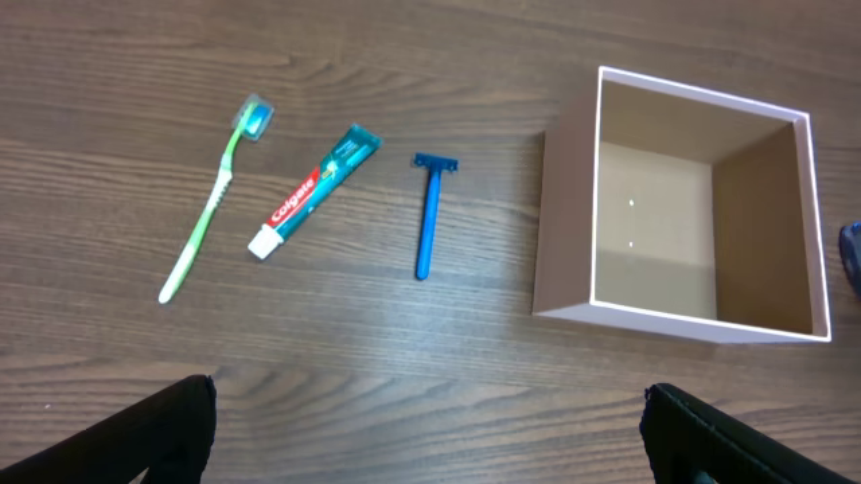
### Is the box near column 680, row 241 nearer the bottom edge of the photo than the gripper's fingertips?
no

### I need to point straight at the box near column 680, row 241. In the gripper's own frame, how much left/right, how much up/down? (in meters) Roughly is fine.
0.24 to the right, 0.11 down

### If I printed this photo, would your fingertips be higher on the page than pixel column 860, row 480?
yes

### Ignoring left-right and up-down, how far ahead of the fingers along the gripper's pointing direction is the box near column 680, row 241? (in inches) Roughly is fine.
12

